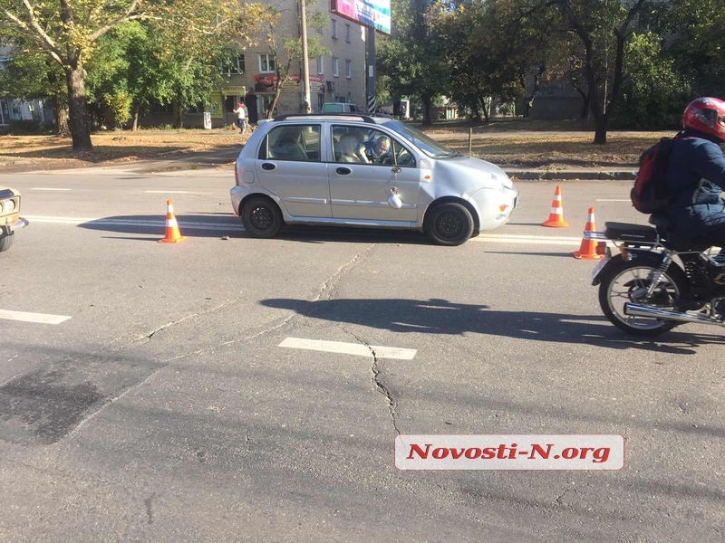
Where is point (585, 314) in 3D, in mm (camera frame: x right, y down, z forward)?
(2027, 391, 5543)

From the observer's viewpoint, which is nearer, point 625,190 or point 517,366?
point 517,366

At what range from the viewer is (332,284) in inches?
262

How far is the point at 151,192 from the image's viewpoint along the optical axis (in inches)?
567

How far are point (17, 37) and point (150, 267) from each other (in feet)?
70.9

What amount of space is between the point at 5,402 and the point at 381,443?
253 centimetres

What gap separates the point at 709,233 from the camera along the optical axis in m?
4.41

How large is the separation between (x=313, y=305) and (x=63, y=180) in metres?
14.8

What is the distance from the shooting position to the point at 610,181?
622 inches

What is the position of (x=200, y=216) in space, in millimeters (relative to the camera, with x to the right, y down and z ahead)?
(-2869, -972, 10836)

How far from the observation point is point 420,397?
13.2ft

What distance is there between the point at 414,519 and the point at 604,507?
913mm

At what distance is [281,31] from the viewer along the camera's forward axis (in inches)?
1957

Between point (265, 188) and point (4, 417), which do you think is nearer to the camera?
point (4, 417)

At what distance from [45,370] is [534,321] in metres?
3.96

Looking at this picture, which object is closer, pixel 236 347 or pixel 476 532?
pixel 476 532

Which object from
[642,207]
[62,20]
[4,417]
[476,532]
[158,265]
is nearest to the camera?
[476,532]

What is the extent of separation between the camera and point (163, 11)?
74.5ft

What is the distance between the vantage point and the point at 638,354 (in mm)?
4652

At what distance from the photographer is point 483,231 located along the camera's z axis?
29.0 feet

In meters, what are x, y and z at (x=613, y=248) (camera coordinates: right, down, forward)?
(3.27, -0.30, 7.93)

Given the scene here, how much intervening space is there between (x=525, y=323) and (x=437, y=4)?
35.4 meters

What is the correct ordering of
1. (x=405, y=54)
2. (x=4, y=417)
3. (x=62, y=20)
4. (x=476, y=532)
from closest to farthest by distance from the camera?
(x=476, y=532) → (x=4, y=417) → (x=62, y=20) → (x=405, y=54)
